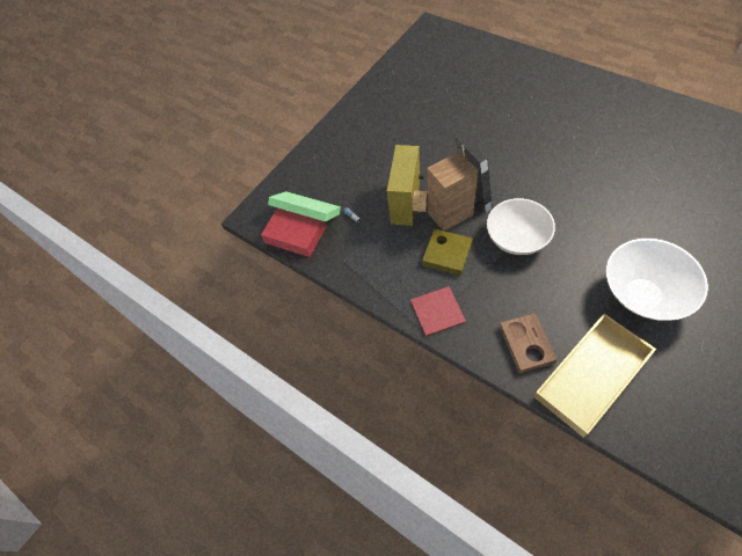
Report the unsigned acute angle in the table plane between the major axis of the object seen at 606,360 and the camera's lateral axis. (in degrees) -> 45°
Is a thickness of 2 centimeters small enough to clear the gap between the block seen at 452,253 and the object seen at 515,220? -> yes
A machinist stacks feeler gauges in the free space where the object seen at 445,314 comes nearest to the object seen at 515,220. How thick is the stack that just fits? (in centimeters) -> 14 centimeters
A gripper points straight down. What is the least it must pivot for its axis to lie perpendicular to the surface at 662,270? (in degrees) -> 48°
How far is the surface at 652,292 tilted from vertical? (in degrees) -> 89°
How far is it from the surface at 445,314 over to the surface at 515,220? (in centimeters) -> 29 centimeters
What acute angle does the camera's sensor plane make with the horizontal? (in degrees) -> 30°
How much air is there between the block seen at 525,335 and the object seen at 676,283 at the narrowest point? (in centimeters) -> 15 centimeters
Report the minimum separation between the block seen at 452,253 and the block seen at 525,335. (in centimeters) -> 14 centimeters
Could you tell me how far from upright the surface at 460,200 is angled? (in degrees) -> 0°
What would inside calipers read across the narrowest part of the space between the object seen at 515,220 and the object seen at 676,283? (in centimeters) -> 12 centimeters
